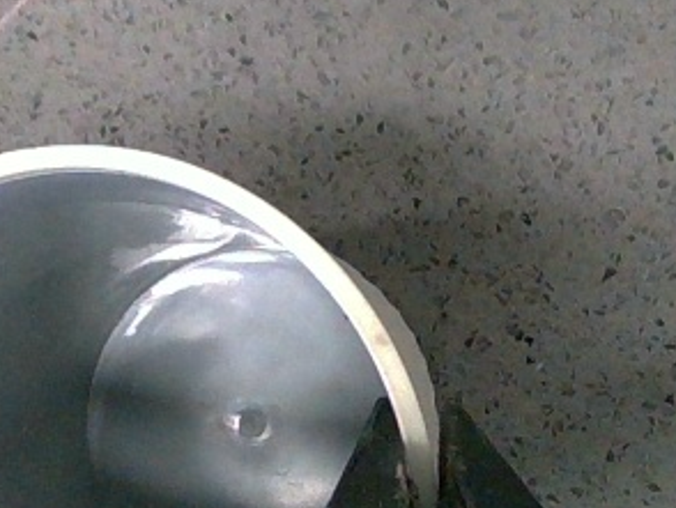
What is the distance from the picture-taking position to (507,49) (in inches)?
7.83

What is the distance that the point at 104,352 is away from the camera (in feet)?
0.583

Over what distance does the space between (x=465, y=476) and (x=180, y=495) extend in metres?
0.103

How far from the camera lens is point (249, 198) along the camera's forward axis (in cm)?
9.6

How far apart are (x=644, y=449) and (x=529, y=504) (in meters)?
0.116

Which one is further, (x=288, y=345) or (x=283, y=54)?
(x=283, y=54)

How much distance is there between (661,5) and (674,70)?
1.4 cm

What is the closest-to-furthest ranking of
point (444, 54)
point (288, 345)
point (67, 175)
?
1. point (67, 175)
2. point (288, 345)
3. point (444, 54)

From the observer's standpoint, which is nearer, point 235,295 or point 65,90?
point 235,295

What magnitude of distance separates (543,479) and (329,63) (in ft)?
0.329

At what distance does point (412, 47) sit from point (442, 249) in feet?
0.149

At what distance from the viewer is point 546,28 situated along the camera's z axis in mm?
198

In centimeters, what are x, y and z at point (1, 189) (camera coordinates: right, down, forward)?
(-3.9, -0.7, 10.4)

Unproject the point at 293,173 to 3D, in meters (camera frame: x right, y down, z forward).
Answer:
(-0.010, -0.018, 0.204)

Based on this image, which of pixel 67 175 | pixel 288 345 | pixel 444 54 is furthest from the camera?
pixel 444 54

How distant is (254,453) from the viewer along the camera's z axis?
0.574 ft

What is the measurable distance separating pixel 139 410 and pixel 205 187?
9.3 centimetres

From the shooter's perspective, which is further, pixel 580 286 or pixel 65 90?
pixel 65 90

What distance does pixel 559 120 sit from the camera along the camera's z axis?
19.6 centimetres

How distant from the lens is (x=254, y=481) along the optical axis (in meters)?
0.175

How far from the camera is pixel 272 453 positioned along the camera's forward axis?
17.5 centimetres

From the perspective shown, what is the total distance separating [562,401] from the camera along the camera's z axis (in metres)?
0.191

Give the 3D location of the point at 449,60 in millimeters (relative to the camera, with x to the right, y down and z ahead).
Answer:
(24, -43, 201)
